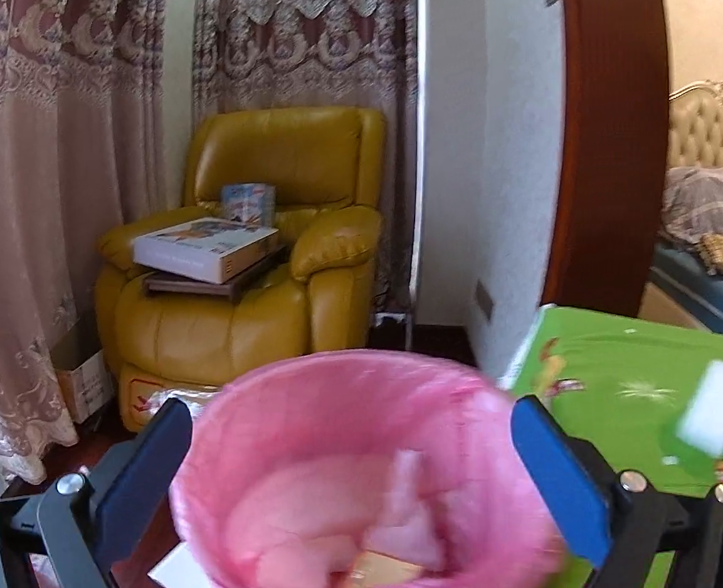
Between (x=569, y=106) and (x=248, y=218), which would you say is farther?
(x=248, y=218)

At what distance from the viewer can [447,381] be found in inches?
11.75

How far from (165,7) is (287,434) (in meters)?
1.605

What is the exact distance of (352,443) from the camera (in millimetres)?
345

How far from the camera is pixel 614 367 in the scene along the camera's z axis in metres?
0.341

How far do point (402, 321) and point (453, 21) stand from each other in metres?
1.438

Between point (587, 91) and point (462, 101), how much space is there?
0.882 m

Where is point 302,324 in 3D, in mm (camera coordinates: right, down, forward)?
(-147, 77, 958)

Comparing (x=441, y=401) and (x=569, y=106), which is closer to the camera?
(x=441, y=401)

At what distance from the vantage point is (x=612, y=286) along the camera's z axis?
0.757 m

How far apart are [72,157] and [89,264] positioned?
0.383 meters

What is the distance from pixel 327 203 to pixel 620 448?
136.7 centimetres

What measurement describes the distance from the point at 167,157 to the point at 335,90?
2.656ft

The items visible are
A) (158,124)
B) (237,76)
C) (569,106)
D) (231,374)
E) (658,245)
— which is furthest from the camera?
(237,76)

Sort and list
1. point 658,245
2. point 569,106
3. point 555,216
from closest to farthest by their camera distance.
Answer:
point 569,106
point 555,216
point 658,245

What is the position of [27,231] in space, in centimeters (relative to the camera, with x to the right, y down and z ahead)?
(-95.8, -17.8, 79.1)

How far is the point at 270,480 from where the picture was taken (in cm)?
31.7

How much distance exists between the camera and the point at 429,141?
1.495 m

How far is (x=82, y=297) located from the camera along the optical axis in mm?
1104

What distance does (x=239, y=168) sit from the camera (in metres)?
1.471

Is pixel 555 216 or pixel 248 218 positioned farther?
pixel 248 218

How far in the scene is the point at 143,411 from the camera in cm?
98.8

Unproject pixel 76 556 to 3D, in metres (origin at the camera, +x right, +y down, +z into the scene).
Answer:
(-0.049, 0.046, 0.042)
